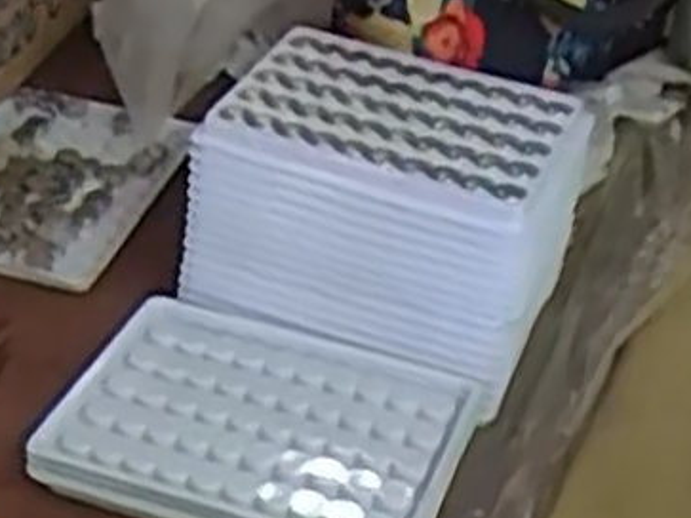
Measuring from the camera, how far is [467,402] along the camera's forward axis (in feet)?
1.67

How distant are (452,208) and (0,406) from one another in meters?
0.17

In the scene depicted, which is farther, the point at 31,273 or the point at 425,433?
the point at 31,273

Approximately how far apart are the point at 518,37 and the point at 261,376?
8.72 inches

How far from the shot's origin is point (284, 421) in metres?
0.49

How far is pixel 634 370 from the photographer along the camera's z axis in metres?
0.50

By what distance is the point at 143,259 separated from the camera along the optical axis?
54.5 centimetres

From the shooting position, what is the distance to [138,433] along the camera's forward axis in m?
0.48

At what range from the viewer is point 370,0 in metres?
0.59

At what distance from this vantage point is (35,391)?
0.51m

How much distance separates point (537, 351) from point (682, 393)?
0.08m

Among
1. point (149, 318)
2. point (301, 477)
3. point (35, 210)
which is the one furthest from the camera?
point (35, 210)

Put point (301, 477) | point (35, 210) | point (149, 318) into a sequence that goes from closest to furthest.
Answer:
point (301, 477)
point (149, 318)
point (35, 210)

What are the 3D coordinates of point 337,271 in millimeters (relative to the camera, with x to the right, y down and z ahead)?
(-3, 4, 513)

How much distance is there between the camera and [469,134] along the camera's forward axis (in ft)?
1.71

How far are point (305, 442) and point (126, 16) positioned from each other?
0.24 meters

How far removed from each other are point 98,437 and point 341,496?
0.08m

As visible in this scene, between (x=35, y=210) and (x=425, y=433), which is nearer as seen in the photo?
(x=425, y=433)

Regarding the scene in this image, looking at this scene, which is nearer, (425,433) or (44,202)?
(425,433)

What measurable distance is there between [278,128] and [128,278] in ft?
0.28

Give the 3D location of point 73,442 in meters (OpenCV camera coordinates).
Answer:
(-0.090, 0.060, 0.481)

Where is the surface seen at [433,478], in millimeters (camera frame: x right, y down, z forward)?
(29, 71, 471)

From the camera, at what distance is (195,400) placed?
496mm
